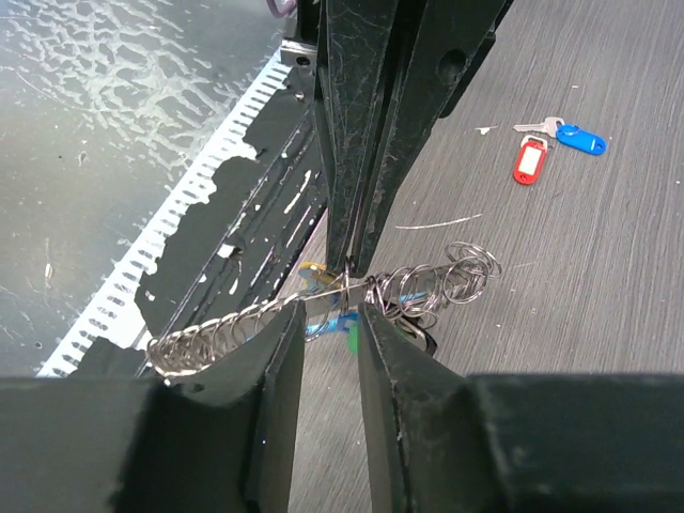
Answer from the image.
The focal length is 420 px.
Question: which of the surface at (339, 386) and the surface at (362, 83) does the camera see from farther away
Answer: My answer is the surface at (339, 386).

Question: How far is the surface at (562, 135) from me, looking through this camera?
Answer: The depth is 41.2 centimetres.

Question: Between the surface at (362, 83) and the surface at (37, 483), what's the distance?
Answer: 12.3 centimetres or so.

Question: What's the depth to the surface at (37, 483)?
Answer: Around 3.0 centimetres.

